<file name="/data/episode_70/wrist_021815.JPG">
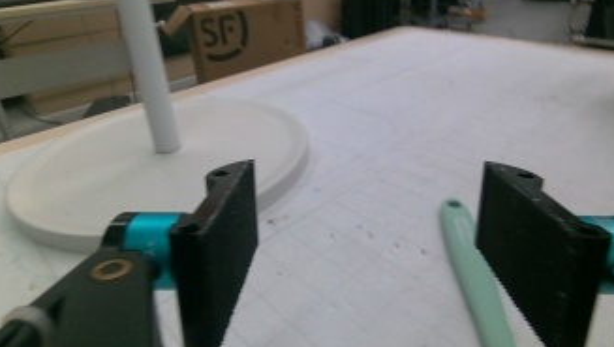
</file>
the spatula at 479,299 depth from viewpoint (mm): 177
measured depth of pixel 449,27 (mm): 3397
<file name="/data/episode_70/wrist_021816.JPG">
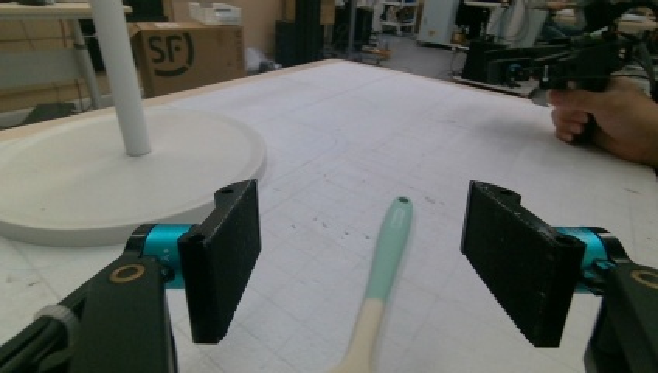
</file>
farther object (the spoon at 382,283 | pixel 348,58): pixel 348,58
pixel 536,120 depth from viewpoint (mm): 461
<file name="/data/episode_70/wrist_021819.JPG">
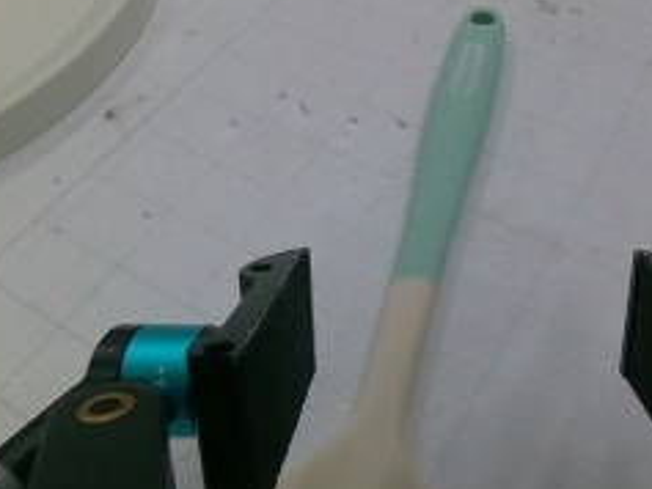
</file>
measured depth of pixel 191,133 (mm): 186
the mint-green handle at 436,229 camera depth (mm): 151
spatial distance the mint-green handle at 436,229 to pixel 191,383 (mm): 93
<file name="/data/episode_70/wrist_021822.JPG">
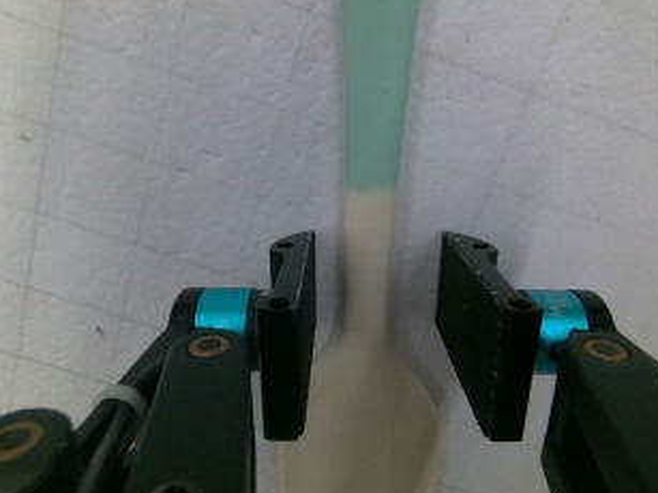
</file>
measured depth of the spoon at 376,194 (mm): 101
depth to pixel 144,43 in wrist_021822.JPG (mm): 95
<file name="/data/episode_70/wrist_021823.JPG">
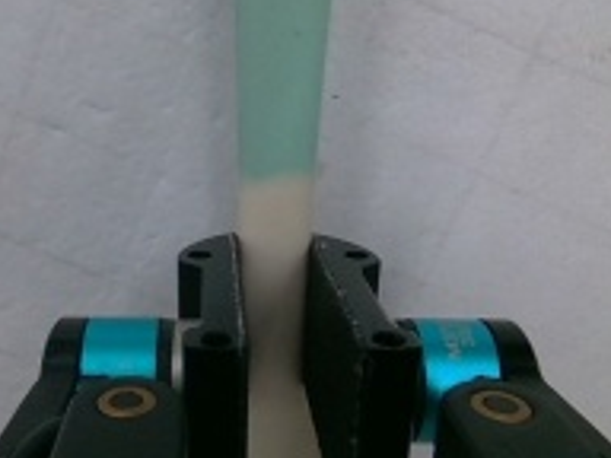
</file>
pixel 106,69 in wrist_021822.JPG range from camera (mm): 97
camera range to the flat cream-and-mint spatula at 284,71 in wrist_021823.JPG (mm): 85
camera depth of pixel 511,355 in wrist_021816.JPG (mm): 158
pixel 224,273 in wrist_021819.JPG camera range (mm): 156
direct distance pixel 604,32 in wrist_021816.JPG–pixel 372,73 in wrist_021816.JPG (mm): 353
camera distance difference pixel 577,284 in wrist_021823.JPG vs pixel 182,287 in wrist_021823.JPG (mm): 30
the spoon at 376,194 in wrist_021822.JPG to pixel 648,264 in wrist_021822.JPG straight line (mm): 64
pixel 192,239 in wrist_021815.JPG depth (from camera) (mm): 72
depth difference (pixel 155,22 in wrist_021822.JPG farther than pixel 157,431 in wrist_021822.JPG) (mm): 41
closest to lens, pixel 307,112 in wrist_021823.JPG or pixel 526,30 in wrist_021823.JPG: pixel 307,112 in wrist_021823.JPG
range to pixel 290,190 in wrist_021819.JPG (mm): 168
